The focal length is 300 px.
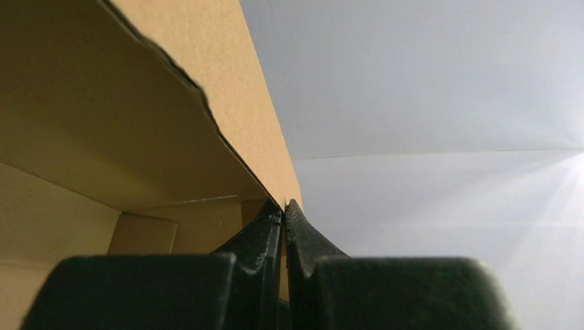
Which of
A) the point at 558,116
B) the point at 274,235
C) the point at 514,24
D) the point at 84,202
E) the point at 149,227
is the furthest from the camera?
the point at 558,116

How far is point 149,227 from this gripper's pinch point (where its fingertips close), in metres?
0.20

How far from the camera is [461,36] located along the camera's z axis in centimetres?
58.3

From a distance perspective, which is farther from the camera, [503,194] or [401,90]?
[503,194]

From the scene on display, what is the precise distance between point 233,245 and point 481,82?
79.4 cm

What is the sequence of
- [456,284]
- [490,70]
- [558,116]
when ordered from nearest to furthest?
[456,284]
[490,70]
[558,116]

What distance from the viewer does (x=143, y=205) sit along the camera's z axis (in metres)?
0.28

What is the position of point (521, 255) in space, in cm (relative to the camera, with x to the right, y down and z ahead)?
(61.1, 22.8, 76.3)

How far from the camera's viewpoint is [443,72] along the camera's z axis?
66.7 centimetres

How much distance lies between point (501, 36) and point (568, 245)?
1.879ft

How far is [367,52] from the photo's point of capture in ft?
2.07

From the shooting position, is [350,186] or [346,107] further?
[350,186]

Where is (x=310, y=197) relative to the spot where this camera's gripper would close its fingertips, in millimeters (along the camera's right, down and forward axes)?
(79, 76, 792)

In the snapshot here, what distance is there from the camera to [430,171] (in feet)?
3.03

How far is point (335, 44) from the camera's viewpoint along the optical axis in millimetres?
615

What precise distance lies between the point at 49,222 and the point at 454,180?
3.163ft

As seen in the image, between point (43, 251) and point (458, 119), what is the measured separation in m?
0.90

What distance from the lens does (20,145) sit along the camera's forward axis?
0.16m

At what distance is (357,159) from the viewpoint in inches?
38.84

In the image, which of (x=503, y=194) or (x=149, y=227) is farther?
(x=503, y=194)

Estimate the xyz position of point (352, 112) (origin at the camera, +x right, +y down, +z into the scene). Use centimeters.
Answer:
(17.6, -14.8, 79.7)

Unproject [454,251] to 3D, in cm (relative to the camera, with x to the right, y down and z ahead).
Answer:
(45.3, 22.6, 79.7)

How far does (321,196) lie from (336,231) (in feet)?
0.39

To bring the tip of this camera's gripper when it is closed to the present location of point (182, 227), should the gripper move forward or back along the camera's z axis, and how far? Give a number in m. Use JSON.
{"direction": "forward", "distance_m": 0.131}

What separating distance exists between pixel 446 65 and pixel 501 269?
1.763 feet

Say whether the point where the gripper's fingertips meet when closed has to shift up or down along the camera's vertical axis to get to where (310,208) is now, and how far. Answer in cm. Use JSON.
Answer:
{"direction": "down", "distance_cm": 10.9}

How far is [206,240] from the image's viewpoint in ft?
0.90
